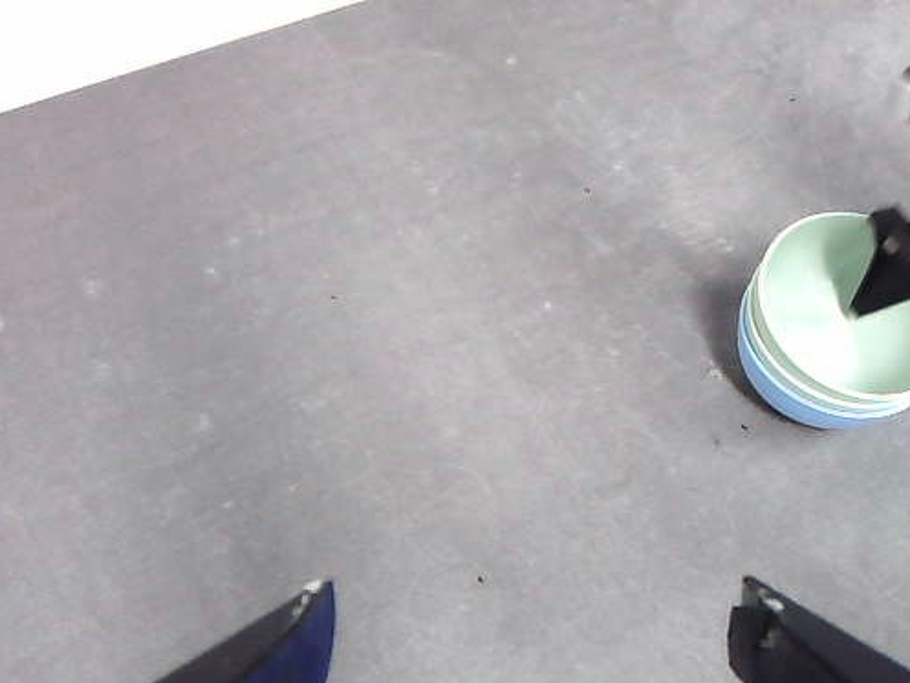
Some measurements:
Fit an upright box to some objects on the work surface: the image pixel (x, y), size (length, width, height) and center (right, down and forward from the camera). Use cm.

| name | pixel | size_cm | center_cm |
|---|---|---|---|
| blue bowl | [782, 398] | [11.9, 3.2, 5.0] | [23.0, 3.7, 55.5] |

